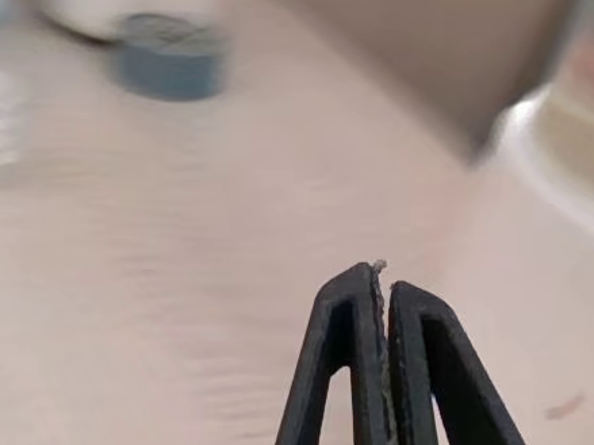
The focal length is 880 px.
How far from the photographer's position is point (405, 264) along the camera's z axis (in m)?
0.80

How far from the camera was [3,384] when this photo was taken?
1.861 ft

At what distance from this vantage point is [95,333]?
0.63 m

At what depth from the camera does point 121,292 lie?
0.68m

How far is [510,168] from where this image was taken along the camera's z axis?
1.604 ft
